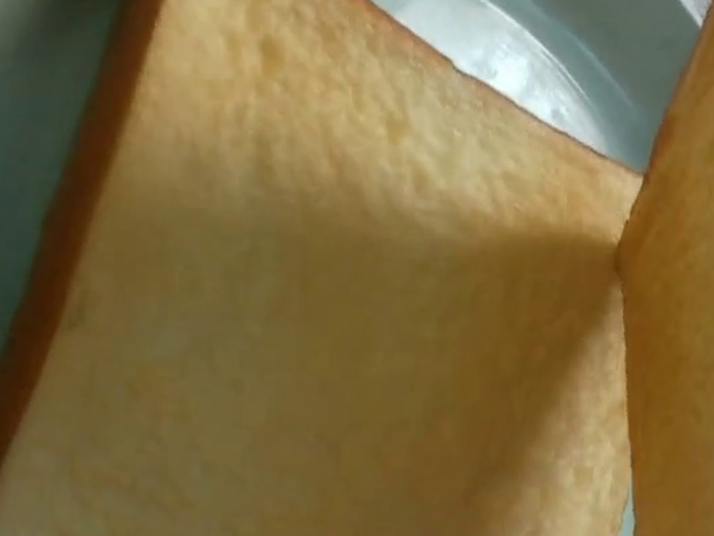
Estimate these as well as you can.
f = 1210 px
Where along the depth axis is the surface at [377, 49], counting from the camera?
18.9 centimetres.
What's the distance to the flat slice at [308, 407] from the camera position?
17.9 centimetres.
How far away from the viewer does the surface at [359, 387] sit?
18.3 centimetres.
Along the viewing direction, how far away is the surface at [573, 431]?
20.6 centimetres.
